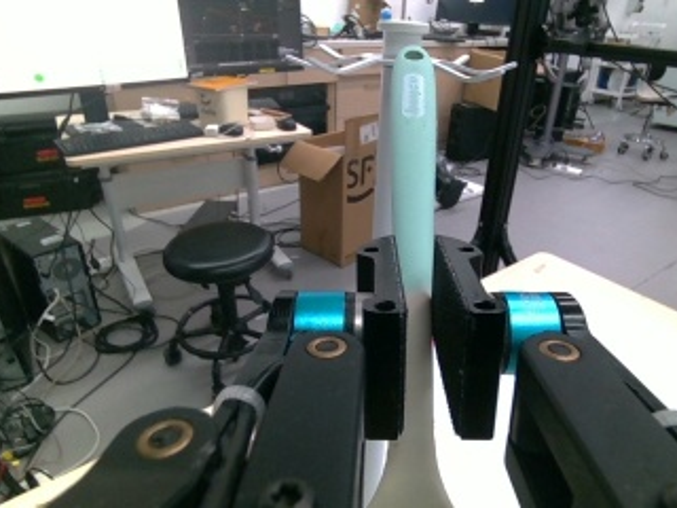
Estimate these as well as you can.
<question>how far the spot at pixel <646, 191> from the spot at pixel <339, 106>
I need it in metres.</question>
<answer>2.37 metres</answer>
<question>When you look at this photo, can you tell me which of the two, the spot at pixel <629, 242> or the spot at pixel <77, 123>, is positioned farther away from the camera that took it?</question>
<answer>the spot at pixel <629, 242></answer>
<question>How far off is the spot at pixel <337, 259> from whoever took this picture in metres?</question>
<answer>2.14 metres</answer>
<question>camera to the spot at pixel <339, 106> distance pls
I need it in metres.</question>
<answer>3.02 metres</answer>
